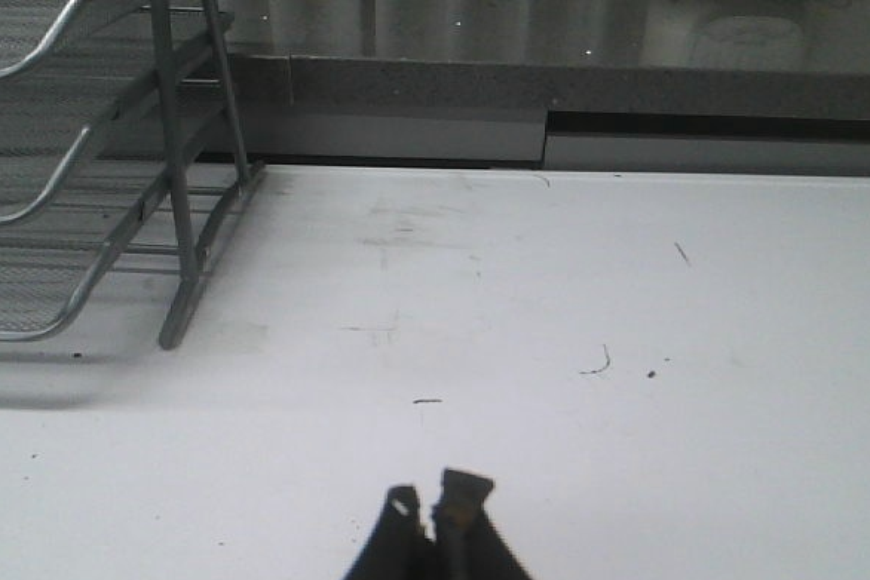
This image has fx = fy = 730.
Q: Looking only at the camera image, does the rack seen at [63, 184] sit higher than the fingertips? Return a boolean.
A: True.
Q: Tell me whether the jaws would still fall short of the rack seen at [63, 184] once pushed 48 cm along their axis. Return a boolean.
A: False
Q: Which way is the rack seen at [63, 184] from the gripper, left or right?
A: Easy: left.
